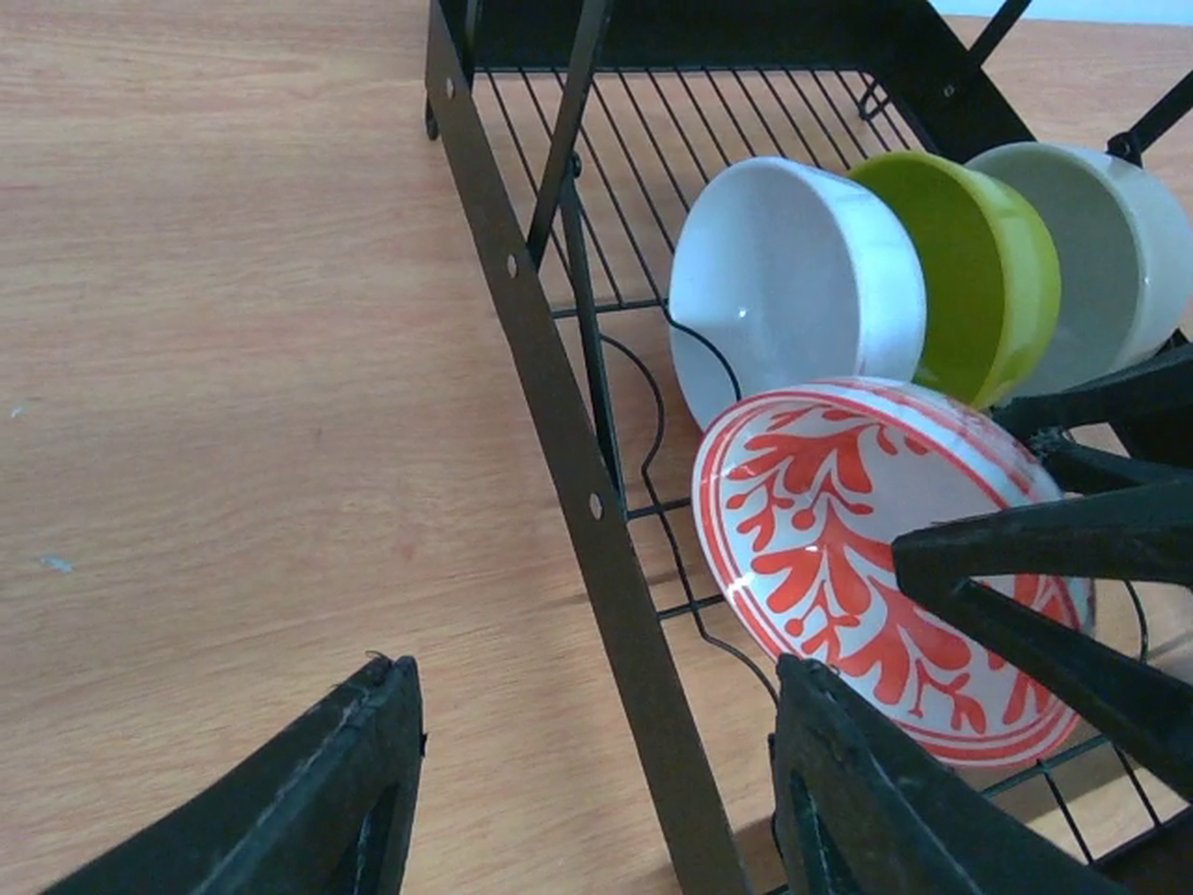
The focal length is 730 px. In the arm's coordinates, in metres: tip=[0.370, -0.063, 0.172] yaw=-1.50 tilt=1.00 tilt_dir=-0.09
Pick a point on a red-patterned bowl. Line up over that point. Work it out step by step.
Red-patterned bowl: at (813, 474)
Where the gripper would land: (471, 793)
Gap right in the image ~ 0.087 m
Gap up in the image ~ 0.085 m
Image right, in the arm's axes = (cos(yaw), sin(yaw)) = (cos(-1.50), sin(-1.50)) = (0.071, -0.997)
Image up, in the arm's axes = (-sin(yaw), cos(yaw)) = (0.997, 0.071)
Move = gap right * image right + gap up * image up = 0.087 * (0.071, -0.997) + 0.085 * (0.997, 0.071) = (0.091, -0.081) m
New position = tip + move = (0.370, -0.063) + (0.091, -0.081) = (0.461, -0.144) m
Length of the move = sqrt(0.091**2 + (-0.081)**2) = 0.122 m
Lined up to begin with (within 0.02 m)? 0.122 >= 0.02, so no
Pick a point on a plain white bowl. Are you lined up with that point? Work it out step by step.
Plain white bowl: at (796, 275)
Where the gripper would land: (471, 793)
Gap right in the image ~ 0.094 m
Gap up in the image ~ 0.168 m
Image right, in the arm's axes = (cos(yaw), sin(yaw)) = (cos(-1.50), sin(-1.50)) = (0.071, -0.997)
Image up, in the arm's axes = (-sin(yaw), cos(yaw)) = (0.997, 0.071)
Move = gap right * image right + gap up * image up = 0.094 * (0.071, -0.997) + 0.168 * (0.997, 0.071) = (0.174, -0.082) m
New position = tip + move = (0.370, -0.063) + (0.174, -0.082) = (0.544, -0.145) m
Length of the move = sqrt(0.174**2 + (-0.082)**2) = 0.192 m
Lined up (within 0.02 m)? 0.192 >= 0.02, so no
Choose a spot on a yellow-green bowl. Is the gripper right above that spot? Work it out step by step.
Yellow-green bowl: at (1003, 252)
Where the gripper would land: (471, 793)
Gap right in the image ~ 0.147 m
Gap up in the image ~ 0.156 m
Image right, in the arm's axes = (cos(yaw), sin(yaw)) = (cos(-1.50), sin(-1.50)) = (0.071, -0.997)
Image up, in the arm's axes = (-sin(yaw), cos(yaw)) = (0.997, 0.071)
Move = gap right * image right + gap up * image up = 0.147 * (0.071, -0.997) + 0.156 * (0.997, 0.071) = (0.166, -0.135) m
New position = tip + move = (0.370, -0.063) + (0.166, -0.135) = (0.536, -0.198) m
Length of the move = sqrt(0.166**2 + (-0.135)**2) = 0.214 m
Lined up (within 0.02 m)? 0.214 >= 0.02, so no
